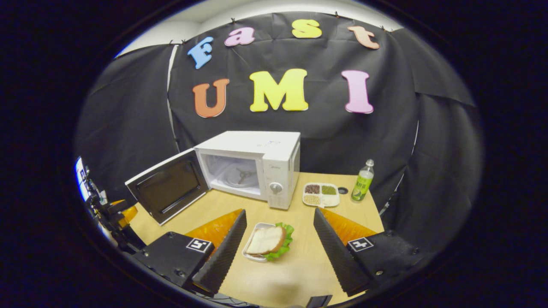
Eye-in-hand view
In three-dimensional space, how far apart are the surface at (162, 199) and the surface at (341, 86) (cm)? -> It's about 105.9 cm.
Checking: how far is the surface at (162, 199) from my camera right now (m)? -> The depth is 0.382 m.
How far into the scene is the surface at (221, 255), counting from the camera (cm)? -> Roughly 6.2 cm.
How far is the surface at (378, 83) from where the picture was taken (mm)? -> Around 508 mm.
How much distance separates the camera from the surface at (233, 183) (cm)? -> Roughly 59.5 cm from the viewpoint.
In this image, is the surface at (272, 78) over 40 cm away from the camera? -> yes
